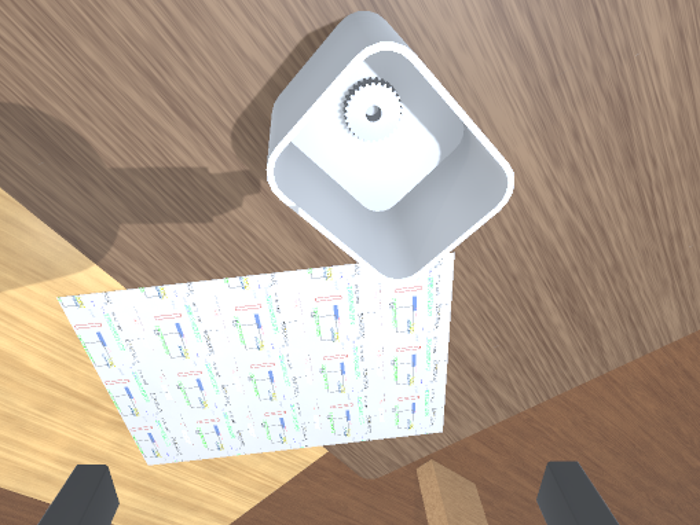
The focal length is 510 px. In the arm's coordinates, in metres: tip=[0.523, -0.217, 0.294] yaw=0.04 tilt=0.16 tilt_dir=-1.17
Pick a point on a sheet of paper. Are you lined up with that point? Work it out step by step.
Sheet of paper: pixel (271, 359)
Spot straight below the gripper: (303, 99)
Offset right in the image ≈ -0.033 m
Offset up in the image ≈ -0.210 m
Image right, in the arm's axes = (cos(yaw), sin(yaw)) = (cos(0.04), sin(0.04)) = (0.999, 0.040)
Image up, in the arm's axes = (-sin(yaw), cos(yaw)) = (-0.040, 0.999)
Move = offset right × image right + offset up × image up = -0.033 × (0.999, 0.040) + (-0.210) × (-0.040, 0.999) = (-0.025, -0.211) m
Target = tip + move = (0.523, -0.217) + (-0.025, -0.211) = (0.498, -0.428) m
Distance to move = √((-0.025)² + (-0.211)²) = 0.212 m
Lined up (within 0.02 m)? 0.212 ≥ 0.02, so no
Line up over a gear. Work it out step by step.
Gear: pixel (366, 99)
Spot straight below the gripper: (303, 99)
Offset right in the image ≈ 0.035 m
Offset up in the image ≈ 0.003 m
Image right, in the arm's axes = (cos(yaw), sin(yaw)) = (cos(0.04), sin(0.04)) = (0.999, 0.040)
Image up, in the arm's axes = (-sin(yaw), cos(yaw)) = (-0.040, 0.999)
Move = offset right × image right + offset up × image up = 0.035 × (0.999, 0.040) + 0.003 × (-0.040, 0.999) = (0.035, 0.004) m
Target = tip + move = (0.523, -0.217) + (0.035, 0.004) = (0.558, -0.213) m
Distance to move = √(0.035² + 0.004²) = 0.035 m
Lined up before the move (within 0.02 m)? 0.035 ≥ 0.02, so no
